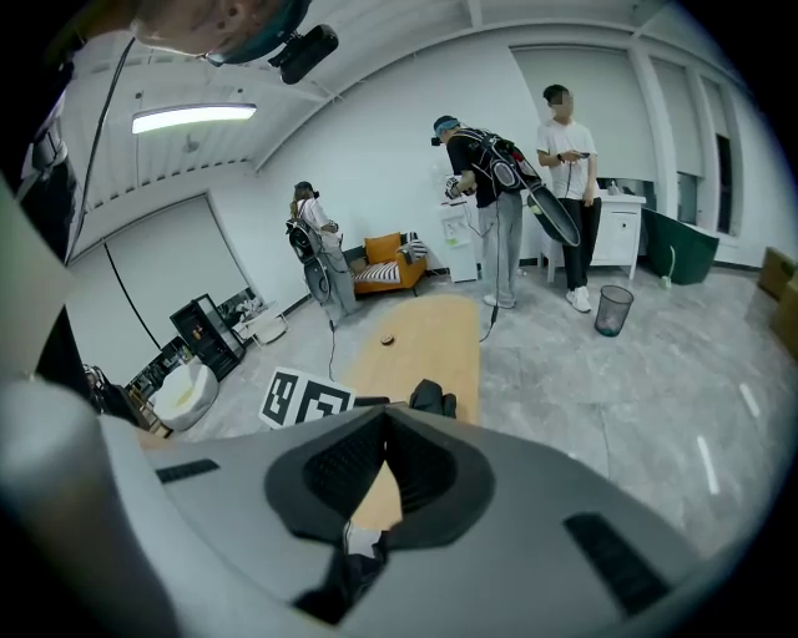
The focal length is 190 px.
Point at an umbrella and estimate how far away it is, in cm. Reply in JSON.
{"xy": [434, 400], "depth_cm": 42.5}
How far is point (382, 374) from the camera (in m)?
0.637
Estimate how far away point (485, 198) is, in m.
1.029
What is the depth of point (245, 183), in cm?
220.1
